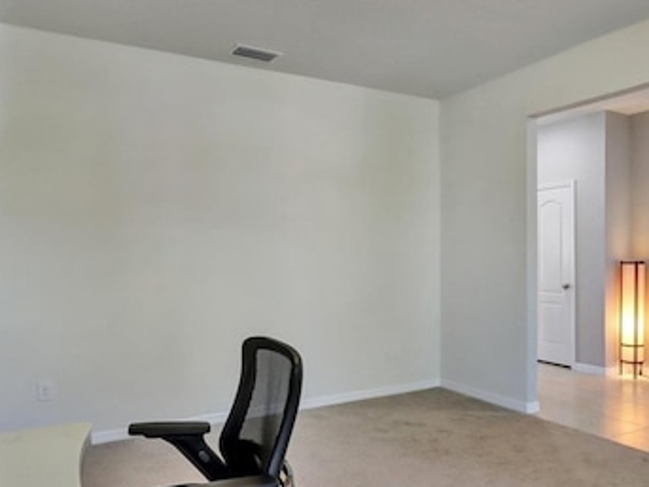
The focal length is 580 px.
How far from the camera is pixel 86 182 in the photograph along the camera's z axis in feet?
13.9

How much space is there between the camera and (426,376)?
209 inches

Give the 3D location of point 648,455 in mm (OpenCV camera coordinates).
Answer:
(1986, 1302, 3226)

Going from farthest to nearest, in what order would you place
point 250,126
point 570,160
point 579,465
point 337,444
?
1. point 570,160
2. point 250,126
3. point 337,444
4. point 579,465

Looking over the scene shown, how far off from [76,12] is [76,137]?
786 mm

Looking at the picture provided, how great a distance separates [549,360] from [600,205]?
6.07ft

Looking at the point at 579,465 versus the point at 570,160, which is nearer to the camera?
the point at 579,465

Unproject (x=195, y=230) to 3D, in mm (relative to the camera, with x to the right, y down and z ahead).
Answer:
(-900, -82, 4513)

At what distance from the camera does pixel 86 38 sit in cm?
425

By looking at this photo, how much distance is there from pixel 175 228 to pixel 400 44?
80.4 inches

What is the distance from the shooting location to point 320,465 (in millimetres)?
3456

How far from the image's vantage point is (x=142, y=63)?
4.40 metres

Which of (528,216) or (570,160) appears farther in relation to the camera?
(570,160)

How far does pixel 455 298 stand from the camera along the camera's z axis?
5.19m

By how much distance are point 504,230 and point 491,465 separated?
6.59ft

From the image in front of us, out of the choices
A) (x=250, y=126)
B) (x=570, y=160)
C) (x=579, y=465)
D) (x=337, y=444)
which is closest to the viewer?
(x=579, y=465)

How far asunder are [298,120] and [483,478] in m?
3.10

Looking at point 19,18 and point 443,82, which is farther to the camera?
point 443,82

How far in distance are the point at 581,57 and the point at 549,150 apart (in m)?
2.68

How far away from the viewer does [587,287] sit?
5.87 metres

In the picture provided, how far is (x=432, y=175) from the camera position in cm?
542

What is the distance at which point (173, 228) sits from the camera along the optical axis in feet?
14.6

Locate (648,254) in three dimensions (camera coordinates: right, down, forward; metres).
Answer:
(3.39, 0.11, 5.65)
